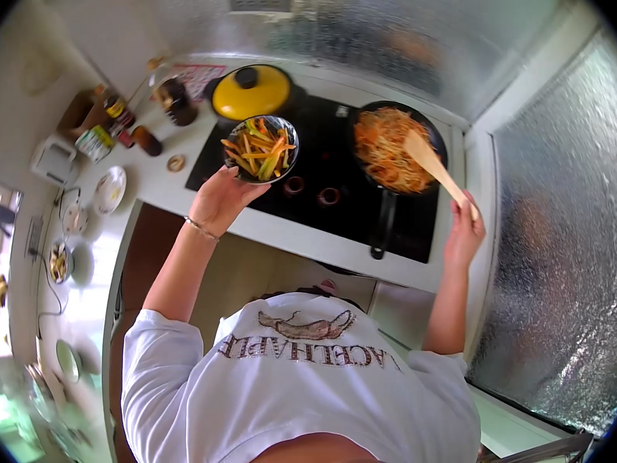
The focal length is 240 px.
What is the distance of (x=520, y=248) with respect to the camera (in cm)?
36.4

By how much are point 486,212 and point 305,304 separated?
520 mm

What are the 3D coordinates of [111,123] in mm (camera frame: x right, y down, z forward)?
(-664, -369, 532)

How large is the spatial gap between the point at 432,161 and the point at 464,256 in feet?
0.577

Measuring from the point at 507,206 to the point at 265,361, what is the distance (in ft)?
2.019

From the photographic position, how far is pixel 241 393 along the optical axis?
18.0 centimetres

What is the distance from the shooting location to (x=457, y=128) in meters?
0.660

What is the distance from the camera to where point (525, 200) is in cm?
37.0

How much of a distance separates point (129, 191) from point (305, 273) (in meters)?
0.995

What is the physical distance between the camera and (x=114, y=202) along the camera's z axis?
58.2 centimetres

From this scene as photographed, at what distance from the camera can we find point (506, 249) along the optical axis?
409mm

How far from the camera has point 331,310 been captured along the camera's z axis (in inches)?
15.72

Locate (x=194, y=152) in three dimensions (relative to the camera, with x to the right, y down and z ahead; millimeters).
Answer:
(-341, -237, 625)

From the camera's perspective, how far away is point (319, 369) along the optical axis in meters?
0.225

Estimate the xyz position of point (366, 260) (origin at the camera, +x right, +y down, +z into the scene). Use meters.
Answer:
(0.148, 0.074, 0.595)

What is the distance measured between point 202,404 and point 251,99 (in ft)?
1.762

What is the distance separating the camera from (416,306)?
773mm

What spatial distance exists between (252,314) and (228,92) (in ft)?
1.532
